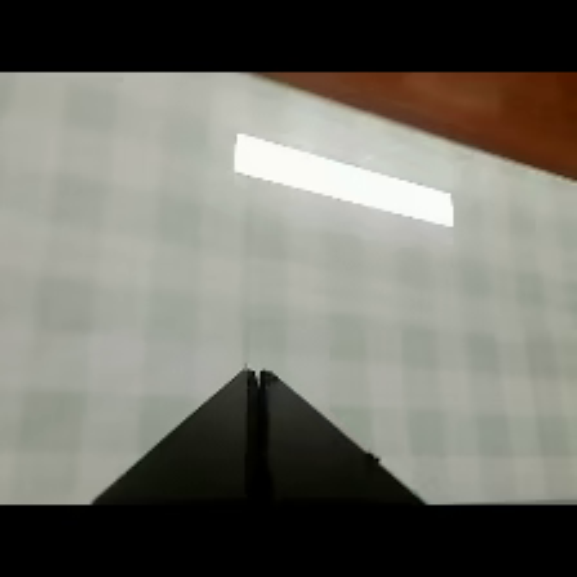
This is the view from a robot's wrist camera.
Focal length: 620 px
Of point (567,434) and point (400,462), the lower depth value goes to point (400,462).
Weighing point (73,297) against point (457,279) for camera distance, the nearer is point (73,297).
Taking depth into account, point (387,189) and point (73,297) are 33 centimeters apart.
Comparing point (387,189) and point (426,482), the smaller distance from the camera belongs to point (426,482).
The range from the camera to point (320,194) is 57 centimeters.
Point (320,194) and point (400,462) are 25 centimeters apart.
